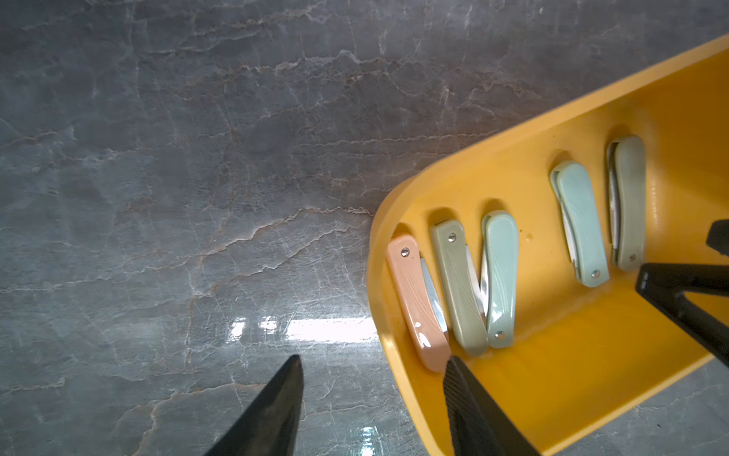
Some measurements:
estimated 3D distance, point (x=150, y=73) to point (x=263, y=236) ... 95 millimetres
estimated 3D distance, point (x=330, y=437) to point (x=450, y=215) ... 179 millimetres
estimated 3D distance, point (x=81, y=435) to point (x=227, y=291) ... 124 millimetres
